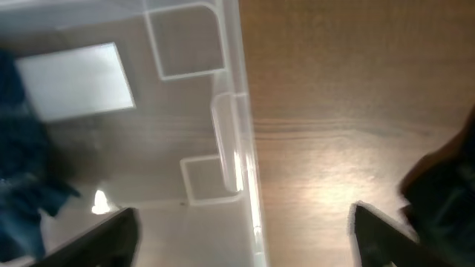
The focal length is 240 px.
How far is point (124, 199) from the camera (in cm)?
33.7
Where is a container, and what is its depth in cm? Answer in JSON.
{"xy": [159, 155], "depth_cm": 31.1}
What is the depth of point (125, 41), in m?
0.261
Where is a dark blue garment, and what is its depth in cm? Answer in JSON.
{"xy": [33, 191], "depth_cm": 25.6}
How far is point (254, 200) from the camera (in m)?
0.334
